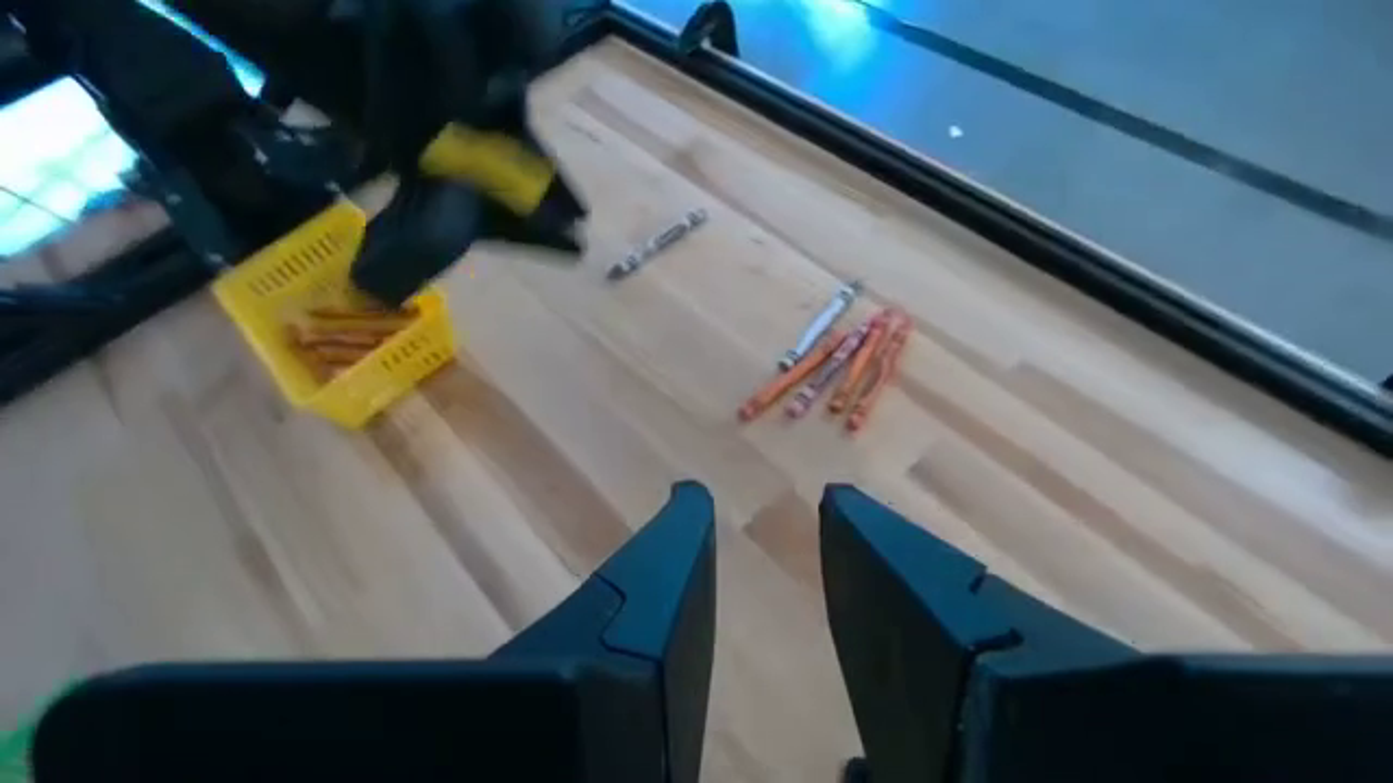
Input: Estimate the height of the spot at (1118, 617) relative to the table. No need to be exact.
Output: 0 mm
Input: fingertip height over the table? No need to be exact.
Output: 286 mm
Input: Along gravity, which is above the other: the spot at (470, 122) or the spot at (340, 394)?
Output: the spot at (470, 122)
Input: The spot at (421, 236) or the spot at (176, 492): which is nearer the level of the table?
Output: the spot at (176, 492)
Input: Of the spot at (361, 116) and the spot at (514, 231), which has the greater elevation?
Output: the spot at (361, 116)
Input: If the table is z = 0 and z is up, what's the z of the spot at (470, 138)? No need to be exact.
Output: 214 mm
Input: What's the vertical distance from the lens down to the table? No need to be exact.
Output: 389 mm
